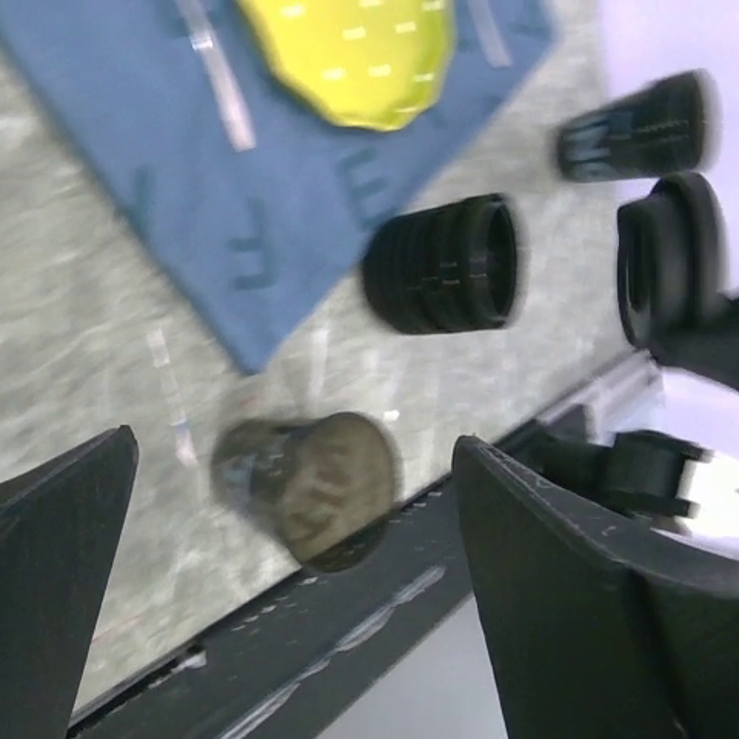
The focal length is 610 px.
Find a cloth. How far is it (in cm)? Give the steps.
Position in the image: (257, 230)
Edge pixels: (257, 46), (257, 371)
Size in the image = 371 - 46 = 325 px
True size ~ 20.6 cm
Depth = focal length * true size / size in the image = 610 * 20.6 / 325 = 38.7 cm
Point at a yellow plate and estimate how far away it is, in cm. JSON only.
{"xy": [367, 60], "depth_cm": 43.3}
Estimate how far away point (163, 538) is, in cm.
36.2
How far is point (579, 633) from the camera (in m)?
0.08
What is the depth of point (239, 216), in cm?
37.1
